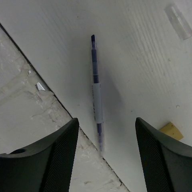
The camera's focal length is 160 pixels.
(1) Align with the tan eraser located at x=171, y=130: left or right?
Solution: right
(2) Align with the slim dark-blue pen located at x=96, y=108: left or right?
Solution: left
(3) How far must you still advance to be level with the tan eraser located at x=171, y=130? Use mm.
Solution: ~8 millimeters
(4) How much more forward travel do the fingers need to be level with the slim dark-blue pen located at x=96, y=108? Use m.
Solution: ~0.022 meters
